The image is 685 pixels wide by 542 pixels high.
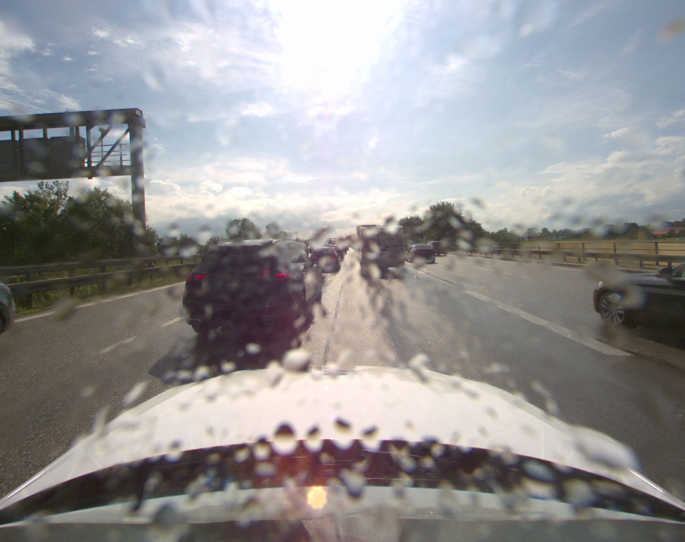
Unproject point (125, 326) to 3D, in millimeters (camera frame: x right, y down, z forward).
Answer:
(-4248, 1058, 6237)

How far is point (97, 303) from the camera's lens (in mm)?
9109

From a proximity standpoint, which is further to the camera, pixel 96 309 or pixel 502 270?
pixel 502 270

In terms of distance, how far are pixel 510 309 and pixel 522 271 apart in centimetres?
993

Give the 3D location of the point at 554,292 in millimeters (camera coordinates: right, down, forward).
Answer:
(5892, 544, 9471)

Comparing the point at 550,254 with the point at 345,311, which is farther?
the point at 550,254

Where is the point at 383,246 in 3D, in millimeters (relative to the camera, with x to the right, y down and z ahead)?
(1991, -1220, 16027)

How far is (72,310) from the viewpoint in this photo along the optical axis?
27.0 feet

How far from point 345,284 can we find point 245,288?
7.74m

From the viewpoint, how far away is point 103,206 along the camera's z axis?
130 feet

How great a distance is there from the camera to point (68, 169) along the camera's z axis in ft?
45.5

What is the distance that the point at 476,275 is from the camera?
48.5 feet

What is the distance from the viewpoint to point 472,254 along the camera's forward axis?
3514 centimetres

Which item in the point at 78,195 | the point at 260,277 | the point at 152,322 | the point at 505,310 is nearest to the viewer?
the point at 260,277

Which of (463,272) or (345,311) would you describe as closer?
(345,311)

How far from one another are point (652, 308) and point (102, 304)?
12.0 meters

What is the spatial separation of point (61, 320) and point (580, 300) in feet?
39.2

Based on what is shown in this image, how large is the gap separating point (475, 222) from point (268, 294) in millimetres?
62202

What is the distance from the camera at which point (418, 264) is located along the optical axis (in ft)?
73.8

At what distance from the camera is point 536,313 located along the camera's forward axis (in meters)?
6.88

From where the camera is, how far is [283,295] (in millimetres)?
4651

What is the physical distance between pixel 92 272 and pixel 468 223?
58266mm

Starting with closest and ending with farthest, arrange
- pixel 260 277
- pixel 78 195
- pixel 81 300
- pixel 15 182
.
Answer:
1. pixel 260 277
2. pixel 81 300
3. pixel 15 182
4. pixel 78 195
